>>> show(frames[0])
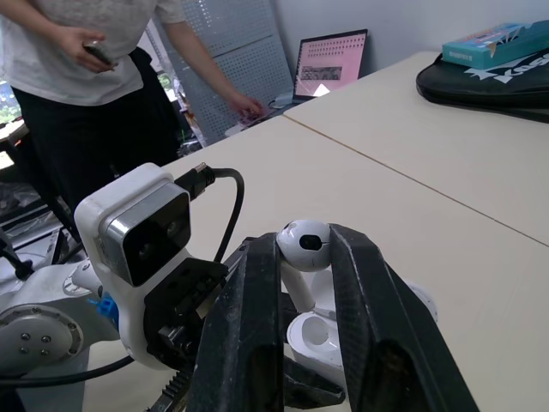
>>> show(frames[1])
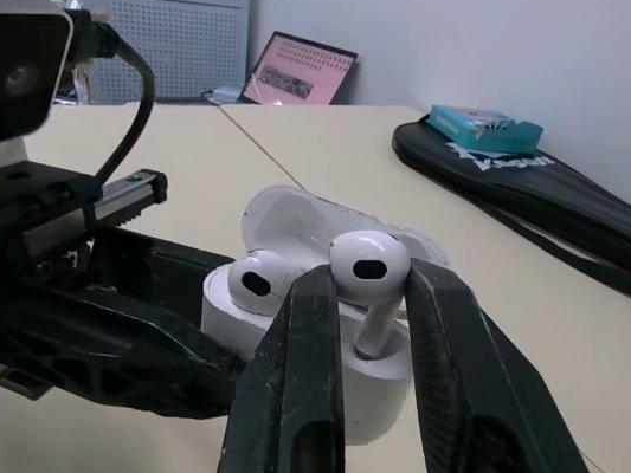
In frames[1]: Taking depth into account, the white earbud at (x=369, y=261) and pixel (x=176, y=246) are 0.073 metres apart.
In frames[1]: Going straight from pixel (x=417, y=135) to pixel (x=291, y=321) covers 0.618 metres.
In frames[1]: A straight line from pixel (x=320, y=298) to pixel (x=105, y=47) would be 0.123 metres long.
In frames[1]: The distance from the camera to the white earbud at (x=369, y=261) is 0.092 metres.
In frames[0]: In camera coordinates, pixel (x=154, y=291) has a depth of 0.167 metres.
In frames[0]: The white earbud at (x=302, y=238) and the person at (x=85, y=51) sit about 0.886 metres from each other.
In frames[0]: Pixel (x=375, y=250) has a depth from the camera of 0.079 metres.
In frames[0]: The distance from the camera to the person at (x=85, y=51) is 0.767 metres.
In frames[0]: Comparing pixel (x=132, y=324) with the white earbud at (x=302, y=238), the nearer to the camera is the white earbud at (x=302, y=238).
